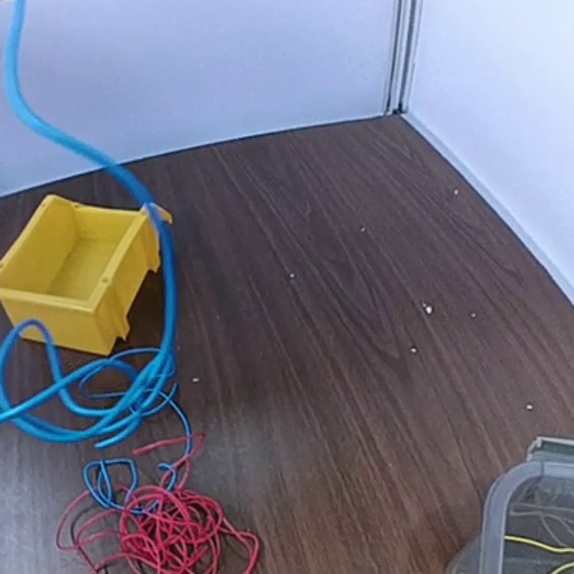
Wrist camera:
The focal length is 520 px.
Please work out how wide the yellow bin is.
About 12.8 centimetres
